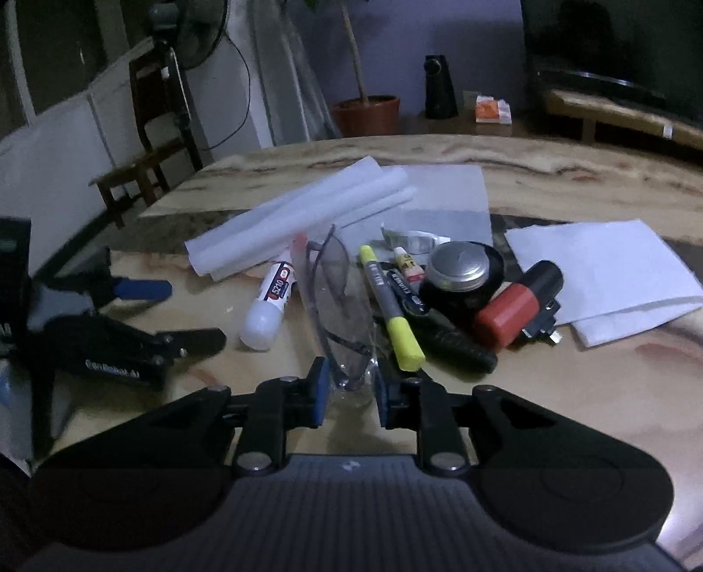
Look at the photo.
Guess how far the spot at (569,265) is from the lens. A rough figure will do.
Around 21 cm.
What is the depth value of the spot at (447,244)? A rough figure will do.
Around 20 cm.
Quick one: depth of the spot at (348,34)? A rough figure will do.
Around 88 cm.
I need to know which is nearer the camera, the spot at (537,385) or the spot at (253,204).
The spot at (537,385).
